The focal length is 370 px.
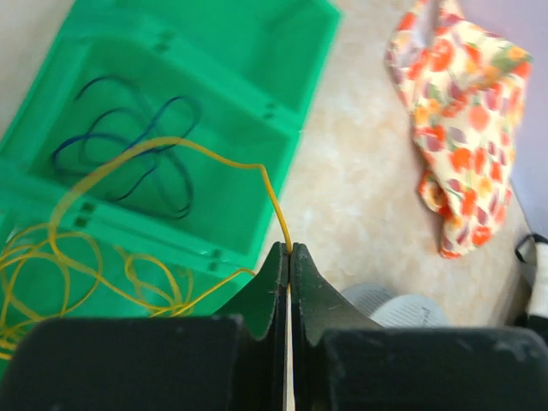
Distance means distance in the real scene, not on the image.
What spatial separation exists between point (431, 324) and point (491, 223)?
193 mm

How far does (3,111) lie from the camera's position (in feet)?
0.863

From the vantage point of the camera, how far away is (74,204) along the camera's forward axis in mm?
217

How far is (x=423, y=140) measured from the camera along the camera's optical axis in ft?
1.583

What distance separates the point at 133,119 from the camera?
0.305 meters

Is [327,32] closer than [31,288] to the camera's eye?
No

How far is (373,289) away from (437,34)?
354 mm

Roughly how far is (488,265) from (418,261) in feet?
0.662

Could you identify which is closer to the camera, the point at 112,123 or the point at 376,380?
the point at 376,380

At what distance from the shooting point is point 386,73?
47.7cm

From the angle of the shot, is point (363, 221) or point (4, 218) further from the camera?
point (363, 221)

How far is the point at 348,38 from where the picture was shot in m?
0.440

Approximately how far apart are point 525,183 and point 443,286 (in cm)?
31.6

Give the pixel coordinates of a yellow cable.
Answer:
(278, 210)

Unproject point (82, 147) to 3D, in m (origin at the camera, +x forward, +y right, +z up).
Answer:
(0.286, -0.145, 0.044)

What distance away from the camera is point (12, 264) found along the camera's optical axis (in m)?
0.259

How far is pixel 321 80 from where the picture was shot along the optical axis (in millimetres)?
418

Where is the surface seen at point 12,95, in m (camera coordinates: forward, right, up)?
(0.266, -0.184, 0.077)
